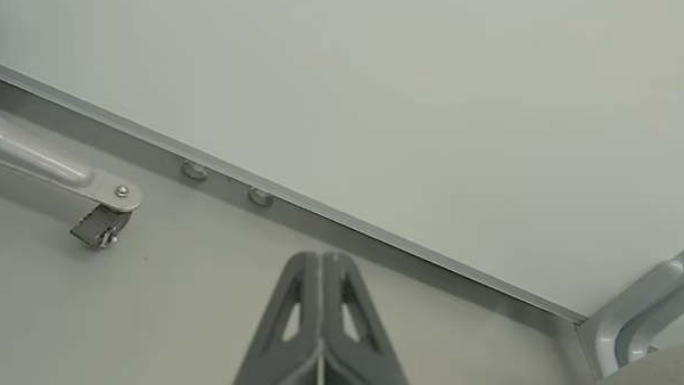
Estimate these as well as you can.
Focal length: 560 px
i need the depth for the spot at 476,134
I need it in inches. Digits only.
27.4
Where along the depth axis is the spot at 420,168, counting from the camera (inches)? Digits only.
28.5
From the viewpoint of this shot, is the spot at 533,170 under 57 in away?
yes
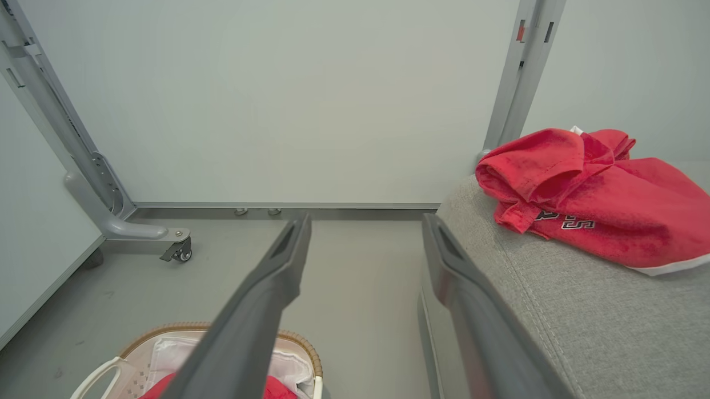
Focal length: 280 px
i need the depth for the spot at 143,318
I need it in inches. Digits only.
23.0
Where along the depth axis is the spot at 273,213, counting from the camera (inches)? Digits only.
33.6
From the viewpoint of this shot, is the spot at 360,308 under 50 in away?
yes
